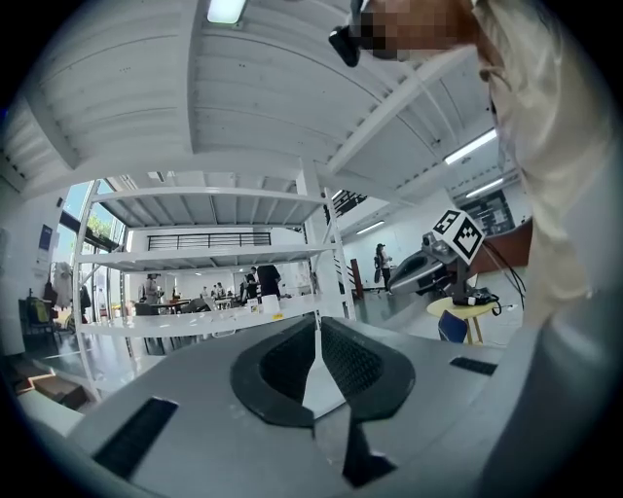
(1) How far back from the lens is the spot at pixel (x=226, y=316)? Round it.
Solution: About 0.8 meters.
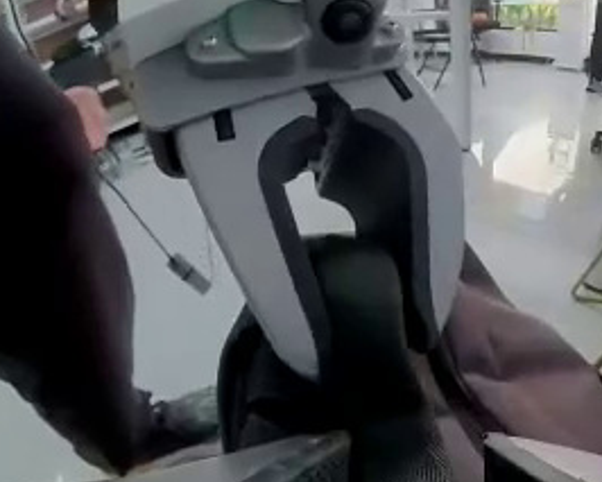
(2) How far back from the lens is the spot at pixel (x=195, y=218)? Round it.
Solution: About 1.4 meters.
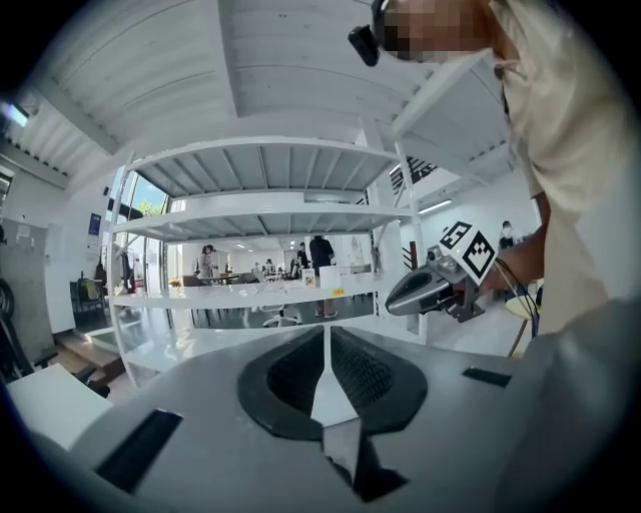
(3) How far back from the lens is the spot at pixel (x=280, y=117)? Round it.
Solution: About 1.2 meters.
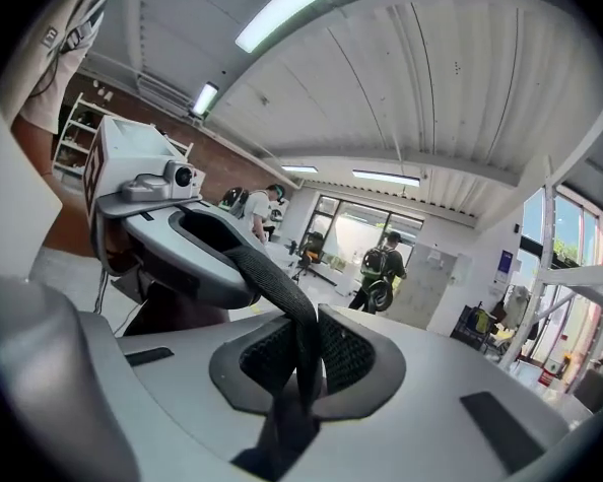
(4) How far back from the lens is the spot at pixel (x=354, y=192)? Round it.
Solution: About 4.3 meters.
